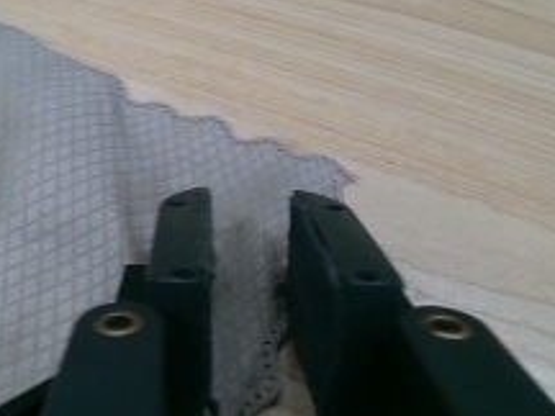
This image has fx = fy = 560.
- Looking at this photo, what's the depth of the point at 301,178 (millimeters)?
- 126 mm
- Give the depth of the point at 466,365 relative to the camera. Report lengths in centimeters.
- 6.5 cm
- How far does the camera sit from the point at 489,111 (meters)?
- 0.144 m
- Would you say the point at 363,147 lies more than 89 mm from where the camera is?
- yes
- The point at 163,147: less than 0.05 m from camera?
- no
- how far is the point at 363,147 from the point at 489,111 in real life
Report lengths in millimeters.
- 34 mm
